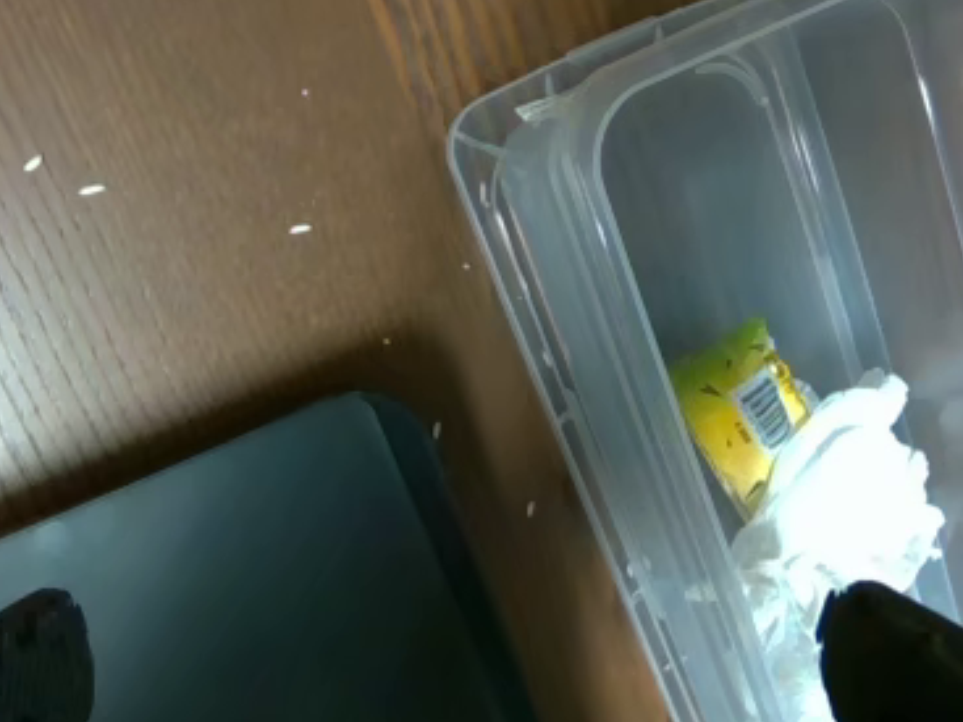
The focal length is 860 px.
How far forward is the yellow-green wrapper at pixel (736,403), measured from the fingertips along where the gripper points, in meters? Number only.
0.20
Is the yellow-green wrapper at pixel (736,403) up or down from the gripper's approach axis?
down
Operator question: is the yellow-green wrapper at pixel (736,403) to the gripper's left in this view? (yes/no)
No
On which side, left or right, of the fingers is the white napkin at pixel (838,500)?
right
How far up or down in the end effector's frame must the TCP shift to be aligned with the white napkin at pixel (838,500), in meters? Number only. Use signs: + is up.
-0.12
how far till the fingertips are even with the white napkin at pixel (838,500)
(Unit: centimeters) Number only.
18
